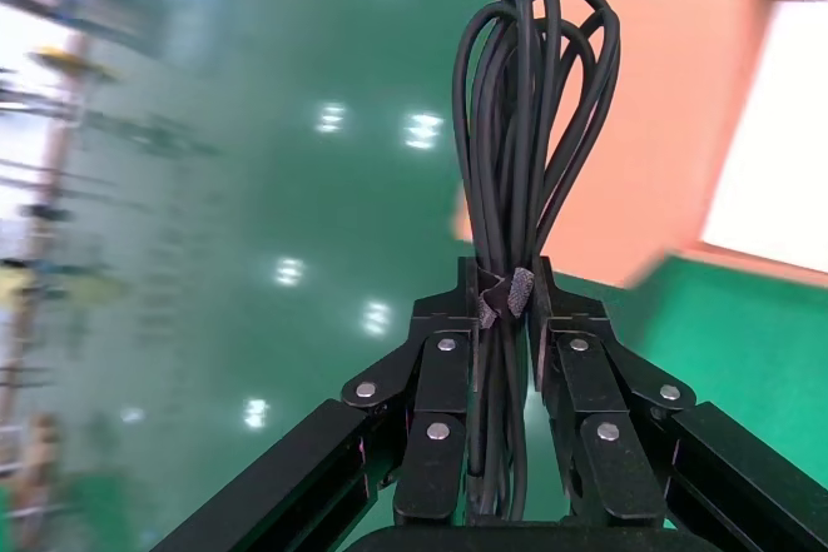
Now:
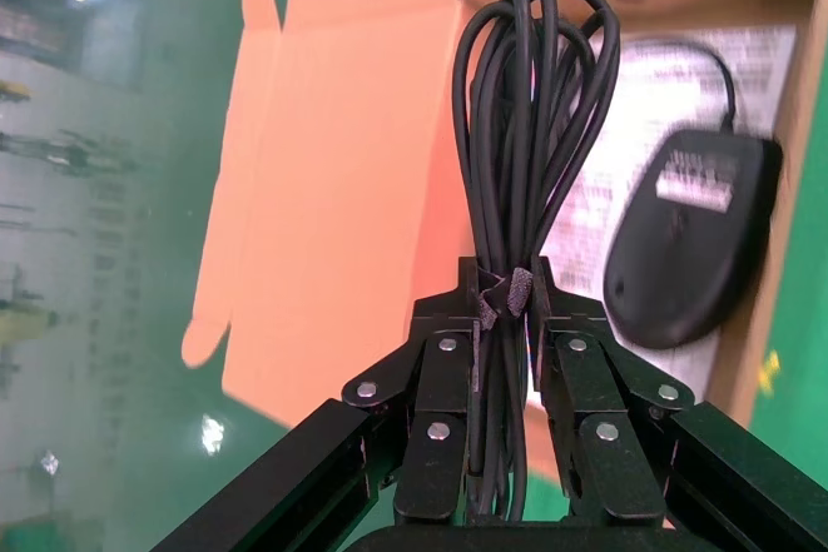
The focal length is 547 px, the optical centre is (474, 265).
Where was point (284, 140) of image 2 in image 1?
hidden
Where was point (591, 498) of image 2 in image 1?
on the gripper
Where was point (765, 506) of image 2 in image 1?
on the gripper
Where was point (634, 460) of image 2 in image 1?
on the gripper
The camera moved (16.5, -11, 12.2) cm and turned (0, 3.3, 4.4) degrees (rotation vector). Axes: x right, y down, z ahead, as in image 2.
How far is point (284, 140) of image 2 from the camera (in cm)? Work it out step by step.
Same point in image 1: hidden, so can't triangulate
Depth ≈ 40.7 cm
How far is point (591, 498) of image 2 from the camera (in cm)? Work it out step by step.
Same point in image 1: it moves with the camera, so can't triangulate
Depth ≈ 8.6 cm
